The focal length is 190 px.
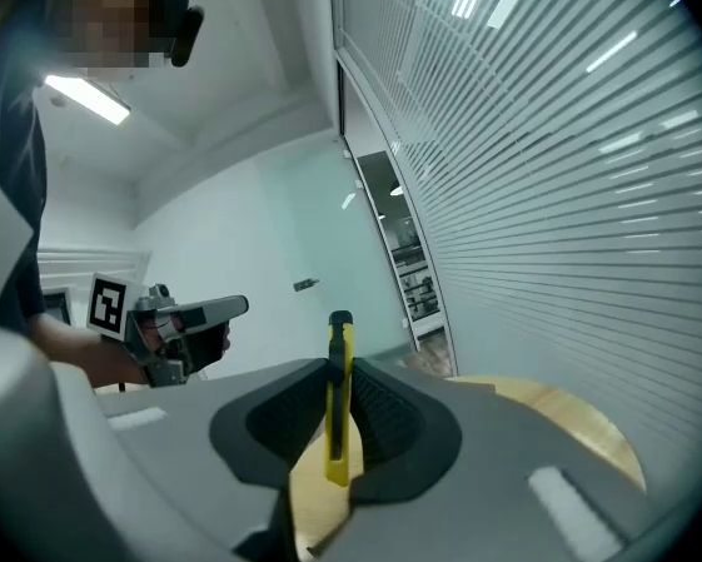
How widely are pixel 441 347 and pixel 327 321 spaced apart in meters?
1.145

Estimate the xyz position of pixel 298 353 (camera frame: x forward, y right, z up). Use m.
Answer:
(1.768, -0.509, -0.719)

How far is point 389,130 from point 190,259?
7.279ft

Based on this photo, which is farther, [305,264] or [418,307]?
[418,307]

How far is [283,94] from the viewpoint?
5.205ft

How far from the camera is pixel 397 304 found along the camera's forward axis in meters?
1.741

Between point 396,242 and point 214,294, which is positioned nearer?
point 214,294

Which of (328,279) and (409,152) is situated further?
(328,279)

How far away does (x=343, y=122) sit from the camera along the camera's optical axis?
4.503 feet

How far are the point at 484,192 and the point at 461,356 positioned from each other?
726 mm

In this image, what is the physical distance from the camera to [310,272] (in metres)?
1.673

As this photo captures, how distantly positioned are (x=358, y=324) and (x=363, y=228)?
0.881 meters

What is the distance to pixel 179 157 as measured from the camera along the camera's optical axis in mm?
1598

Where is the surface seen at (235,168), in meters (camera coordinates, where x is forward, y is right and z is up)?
(1.600, -1.214, 1.181)

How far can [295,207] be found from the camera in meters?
1.622

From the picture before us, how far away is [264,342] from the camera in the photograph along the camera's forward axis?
1755 millimetres

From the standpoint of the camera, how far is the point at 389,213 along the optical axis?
8.921 feet
